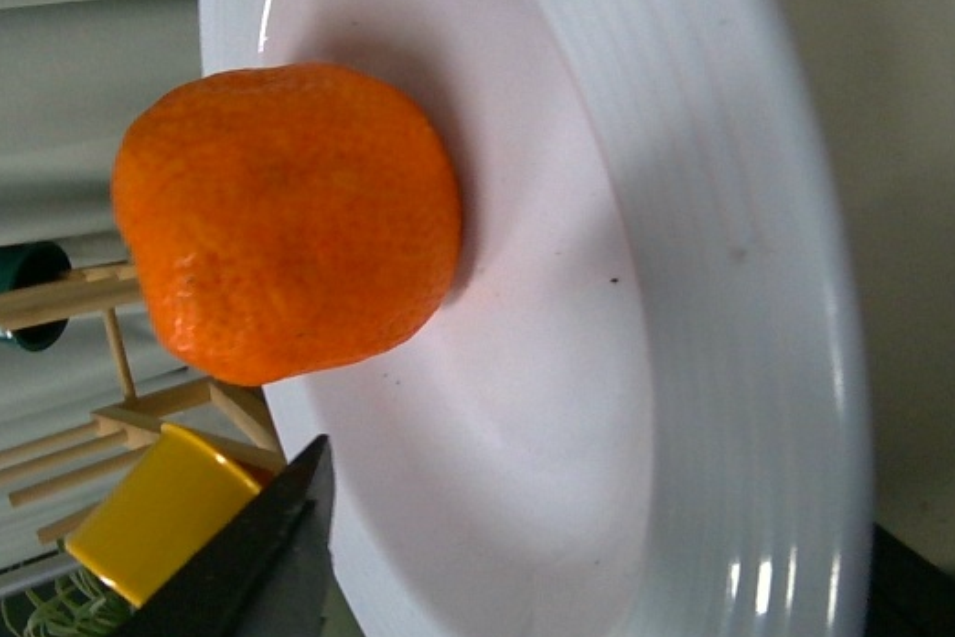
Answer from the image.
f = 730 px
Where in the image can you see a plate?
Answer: x=756, y=302
